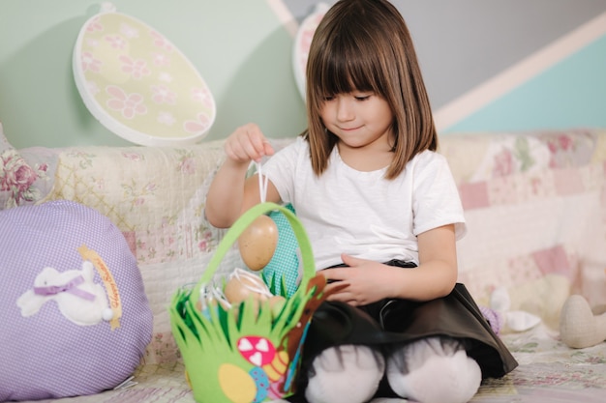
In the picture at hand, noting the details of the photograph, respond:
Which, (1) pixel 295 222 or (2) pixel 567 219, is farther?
(2) pixel 567 219

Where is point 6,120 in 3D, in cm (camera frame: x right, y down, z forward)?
(-60, -16, 144)

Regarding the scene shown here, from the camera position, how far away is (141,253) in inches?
52.8

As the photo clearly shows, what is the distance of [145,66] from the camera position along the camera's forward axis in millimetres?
1561

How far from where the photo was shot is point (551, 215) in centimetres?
178

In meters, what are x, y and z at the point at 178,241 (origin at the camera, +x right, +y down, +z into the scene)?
(-0.24, 0.08, 1.38)

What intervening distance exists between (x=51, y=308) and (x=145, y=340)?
0.18m

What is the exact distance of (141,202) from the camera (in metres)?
1.34

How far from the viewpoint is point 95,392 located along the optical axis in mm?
1117

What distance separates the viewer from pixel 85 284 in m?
1.10

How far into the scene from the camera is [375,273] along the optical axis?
1093 millimetres

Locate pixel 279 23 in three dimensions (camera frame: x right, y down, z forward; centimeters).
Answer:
(-6, -45, 181)

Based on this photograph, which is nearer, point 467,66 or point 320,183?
point 320,183

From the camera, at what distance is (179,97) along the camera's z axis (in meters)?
1.59

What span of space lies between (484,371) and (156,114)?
852 millimetres

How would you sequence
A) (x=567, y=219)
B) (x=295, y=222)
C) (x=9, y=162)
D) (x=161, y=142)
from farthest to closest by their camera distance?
(x=567, y=219) > (x=161, y=142) > (x=9, y=162) > (x=295, y=222)

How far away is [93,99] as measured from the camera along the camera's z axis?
1.43m

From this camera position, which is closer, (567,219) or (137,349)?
(137,349)

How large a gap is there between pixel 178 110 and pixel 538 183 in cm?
90

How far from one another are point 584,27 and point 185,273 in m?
1.54

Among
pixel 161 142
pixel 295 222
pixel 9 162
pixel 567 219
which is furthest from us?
pixel 567 219

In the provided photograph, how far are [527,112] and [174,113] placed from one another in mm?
1141

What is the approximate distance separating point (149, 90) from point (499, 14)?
113cm
